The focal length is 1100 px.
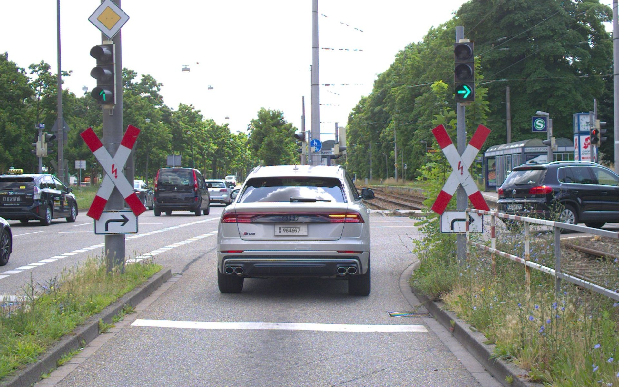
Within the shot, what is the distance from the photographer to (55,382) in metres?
8.25

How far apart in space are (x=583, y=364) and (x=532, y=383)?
38cm

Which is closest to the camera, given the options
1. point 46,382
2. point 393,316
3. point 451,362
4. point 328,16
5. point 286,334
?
point 46,382

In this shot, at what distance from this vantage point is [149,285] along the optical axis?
14.5 m

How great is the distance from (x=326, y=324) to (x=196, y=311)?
1.70 meters

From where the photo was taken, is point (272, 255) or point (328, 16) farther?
point (328, 16)

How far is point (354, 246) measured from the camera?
13375 mm

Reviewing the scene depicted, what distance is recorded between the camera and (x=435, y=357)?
9.73 m

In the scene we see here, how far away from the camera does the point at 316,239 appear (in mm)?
13220

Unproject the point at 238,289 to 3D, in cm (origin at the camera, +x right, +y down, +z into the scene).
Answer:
(-89, 127, 1417)

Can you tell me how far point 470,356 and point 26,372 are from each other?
3973 millimetres

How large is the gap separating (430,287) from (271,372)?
14.2 feet

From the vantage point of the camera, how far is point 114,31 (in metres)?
15.0

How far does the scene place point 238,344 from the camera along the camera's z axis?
10259 millimetres

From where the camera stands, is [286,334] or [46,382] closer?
[46,382]

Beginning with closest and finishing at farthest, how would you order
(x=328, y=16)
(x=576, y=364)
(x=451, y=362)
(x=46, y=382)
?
1. (x=576, y=364)
2. (x=46, y=382)
3. (x=451, y=362)
4. (x=328, y=16)

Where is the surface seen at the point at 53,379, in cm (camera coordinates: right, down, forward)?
(-191, 141, 830)

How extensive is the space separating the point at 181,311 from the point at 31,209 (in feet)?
65.7

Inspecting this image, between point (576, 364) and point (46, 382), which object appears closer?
point (576, 364)

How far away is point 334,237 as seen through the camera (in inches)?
527

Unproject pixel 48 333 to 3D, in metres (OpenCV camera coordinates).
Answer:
(-2.23, 1.23, 9.50)

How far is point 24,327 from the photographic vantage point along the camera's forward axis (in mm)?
9802

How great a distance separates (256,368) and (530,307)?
229 cm
